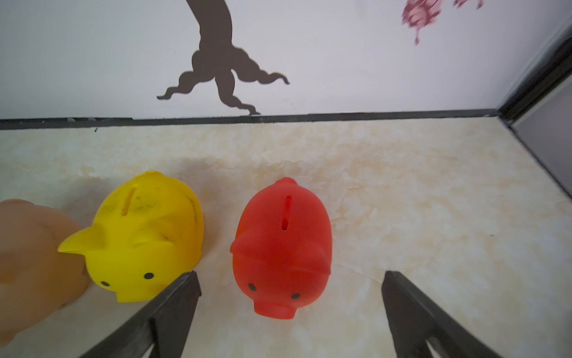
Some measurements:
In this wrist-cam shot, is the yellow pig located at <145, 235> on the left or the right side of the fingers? My answer: left.
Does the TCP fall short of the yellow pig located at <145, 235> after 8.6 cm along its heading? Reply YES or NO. NO
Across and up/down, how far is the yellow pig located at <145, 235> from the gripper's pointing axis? Move the gripper 11.9 cm left and 3.2 cm down.
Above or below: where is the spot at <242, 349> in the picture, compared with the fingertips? In the picture, the spot at <242, 349> is below the fingertips.
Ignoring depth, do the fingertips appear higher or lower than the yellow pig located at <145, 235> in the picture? In the picture, the fingertips appear lower than the yellow pig located at <145, 235>.
